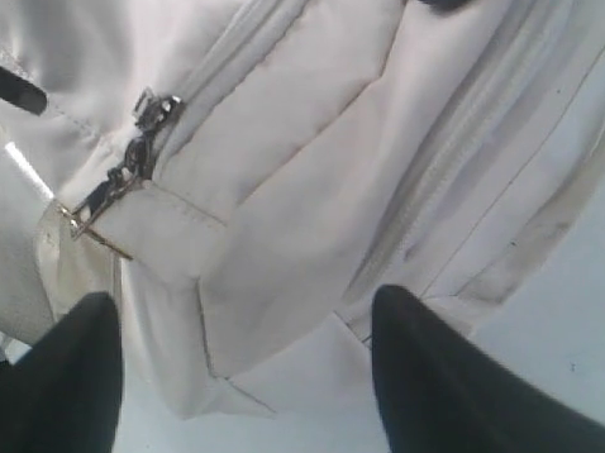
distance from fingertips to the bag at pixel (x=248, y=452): 9 inches
